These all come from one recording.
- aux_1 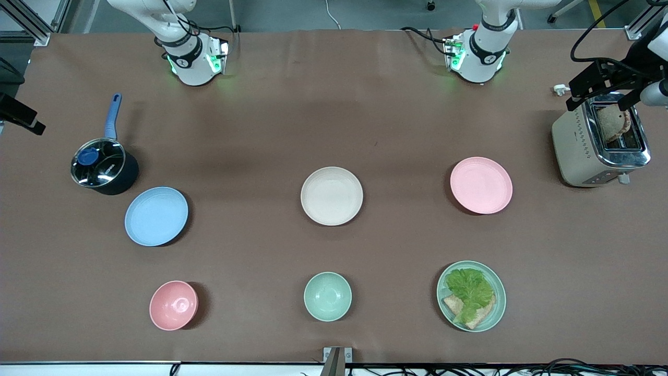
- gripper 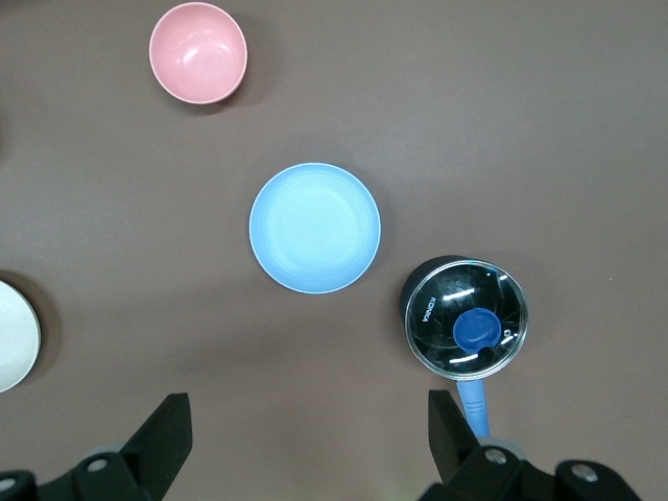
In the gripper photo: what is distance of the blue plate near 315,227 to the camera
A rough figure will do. 63 centimetres
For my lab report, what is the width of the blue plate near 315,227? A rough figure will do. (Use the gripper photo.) 20 centimetres
